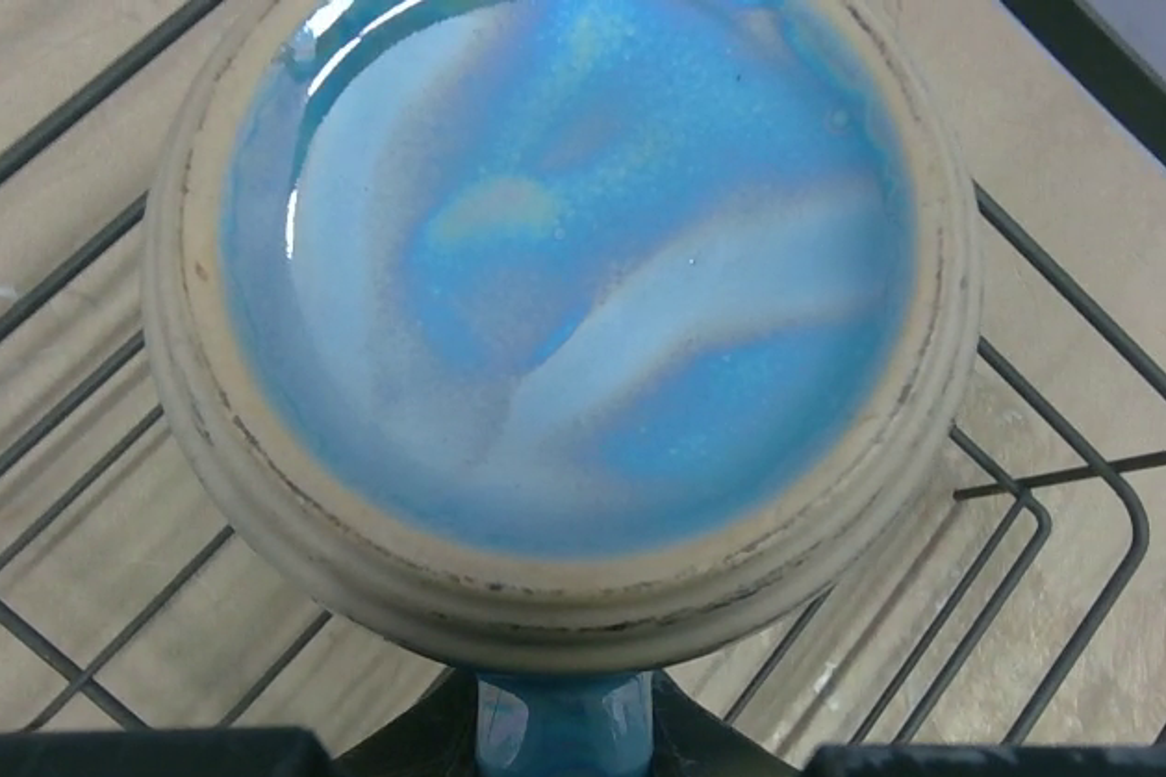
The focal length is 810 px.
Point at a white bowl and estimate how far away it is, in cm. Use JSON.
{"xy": [519, 594], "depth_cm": 6.6}
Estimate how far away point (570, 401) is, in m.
0.07
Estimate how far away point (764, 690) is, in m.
0.23
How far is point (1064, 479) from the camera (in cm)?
23.5
